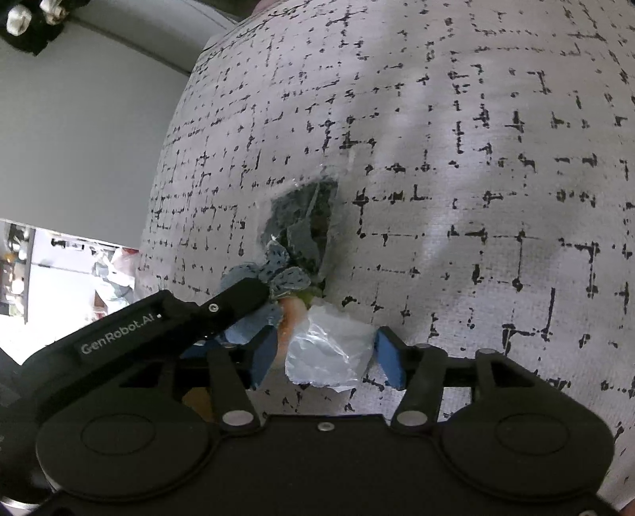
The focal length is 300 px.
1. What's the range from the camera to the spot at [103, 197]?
97 centimeters
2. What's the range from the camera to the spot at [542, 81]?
11 centimeters
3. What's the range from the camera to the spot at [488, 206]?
13 centimeters
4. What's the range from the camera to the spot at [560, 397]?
5 centimeters
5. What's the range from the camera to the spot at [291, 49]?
24 centimeters
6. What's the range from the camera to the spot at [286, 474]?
4 centimeters
